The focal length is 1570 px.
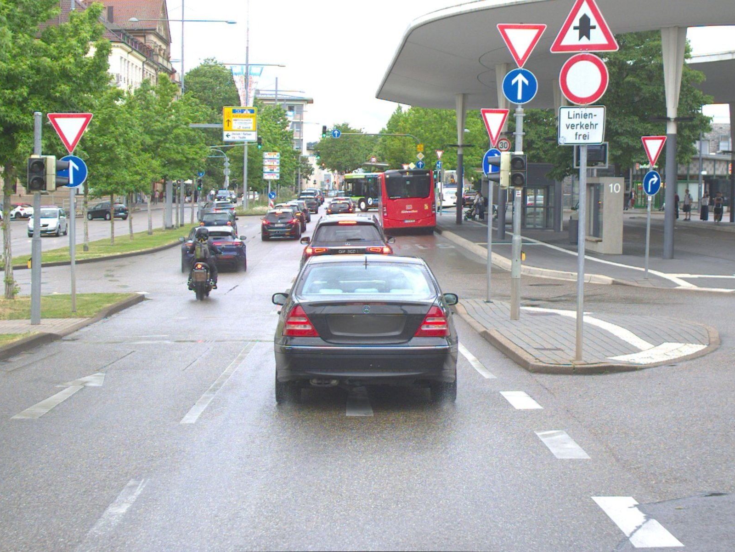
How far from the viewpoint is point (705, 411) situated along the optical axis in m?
13.9

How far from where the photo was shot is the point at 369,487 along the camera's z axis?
33.0 feet

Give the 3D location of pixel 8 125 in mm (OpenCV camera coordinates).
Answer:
(-6947, -2895, 30403)

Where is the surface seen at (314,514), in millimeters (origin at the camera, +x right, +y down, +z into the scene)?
(-303, 1359, 9045)

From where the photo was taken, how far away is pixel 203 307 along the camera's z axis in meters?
31.5

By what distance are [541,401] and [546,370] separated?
3313mm

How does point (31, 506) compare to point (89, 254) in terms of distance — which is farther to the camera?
point (89, 254)

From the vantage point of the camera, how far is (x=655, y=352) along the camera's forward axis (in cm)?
2025

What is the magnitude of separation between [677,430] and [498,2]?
37.5 meters

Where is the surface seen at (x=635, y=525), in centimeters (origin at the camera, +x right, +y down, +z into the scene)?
(150, 138, 879)

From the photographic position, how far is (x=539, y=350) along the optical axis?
19893 millimetres

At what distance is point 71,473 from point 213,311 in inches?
755

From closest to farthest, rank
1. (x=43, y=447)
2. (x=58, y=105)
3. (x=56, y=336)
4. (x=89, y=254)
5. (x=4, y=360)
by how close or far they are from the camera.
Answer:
(x=43, y=447), (x=4, y=360), (x=56, y=336), (x=58, y=105), (x=89, y=254)

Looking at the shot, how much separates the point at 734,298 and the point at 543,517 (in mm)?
24516

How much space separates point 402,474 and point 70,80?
71.4 ft

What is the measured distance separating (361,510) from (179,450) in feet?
9.06

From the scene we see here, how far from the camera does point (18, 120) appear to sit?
3046cm

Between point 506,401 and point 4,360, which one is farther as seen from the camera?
point 4,360

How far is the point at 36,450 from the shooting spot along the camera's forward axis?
38.1 ft

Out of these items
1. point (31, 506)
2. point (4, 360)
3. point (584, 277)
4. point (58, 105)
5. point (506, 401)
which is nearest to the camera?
point (31, 506)

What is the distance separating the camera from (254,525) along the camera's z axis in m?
8.87

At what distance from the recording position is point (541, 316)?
27.0 m
